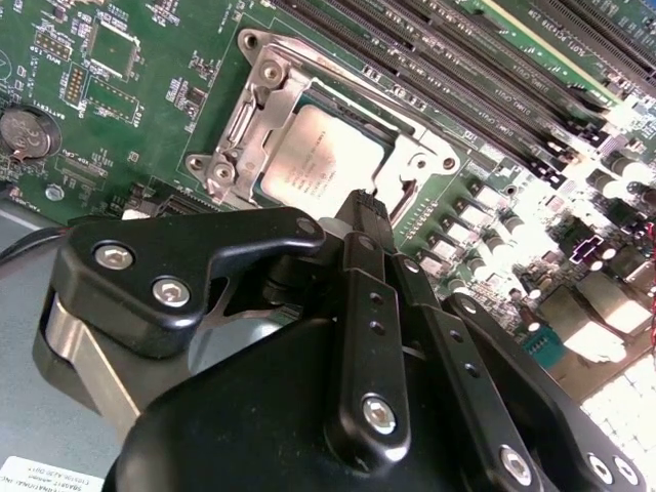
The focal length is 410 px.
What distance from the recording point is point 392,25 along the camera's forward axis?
14.6 centimetres

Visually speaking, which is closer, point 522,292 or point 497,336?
point 497,336

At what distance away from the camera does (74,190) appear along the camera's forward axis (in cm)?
18.5

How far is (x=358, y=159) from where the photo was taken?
0.542 ft

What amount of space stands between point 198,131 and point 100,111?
41 millimetres

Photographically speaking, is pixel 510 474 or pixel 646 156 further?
pixel 646 156

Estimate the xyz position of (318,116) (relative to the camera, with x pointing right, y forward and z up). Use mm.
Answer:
(-3, 158, 50)

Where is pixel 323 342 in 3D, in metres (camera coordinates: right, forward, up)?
(-0.001, 0.083, -0.020)

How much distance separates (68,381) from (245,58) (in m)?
0.126

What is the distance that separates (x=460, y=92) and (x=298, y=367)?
0.130m

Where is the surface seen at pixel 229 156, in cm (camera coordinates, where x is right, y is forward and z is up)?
(-4.1, 17.1, 3.7)

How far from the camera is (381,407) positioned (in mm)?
66

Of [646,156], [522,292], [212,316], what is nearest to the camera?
[212,316]

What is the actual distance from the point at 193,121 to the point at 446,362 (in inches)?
5.46

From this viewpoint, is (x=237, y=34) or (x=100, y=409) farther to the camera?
(x=237, y=34)

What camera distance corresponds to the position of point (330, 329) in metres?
0.088

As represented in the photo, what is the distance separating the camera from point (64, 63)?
6.21 inches

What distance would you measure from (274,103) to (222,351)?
0.117 meters

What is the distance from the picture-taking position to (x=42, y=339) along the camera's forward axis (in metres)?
0.079

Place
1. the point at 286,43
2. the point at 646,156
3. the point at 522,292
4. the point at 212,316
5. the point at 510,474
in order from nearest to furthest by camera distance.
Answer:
the point at 510,474, the point at 212,316, the point at 286,43, the point at 646,156, the point at 522,292

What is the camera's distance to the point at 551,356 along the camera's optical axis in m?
0.216

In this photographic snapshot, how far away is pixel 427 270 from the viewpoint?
194 mm

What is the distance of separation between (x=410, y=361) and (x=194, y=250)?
53mm
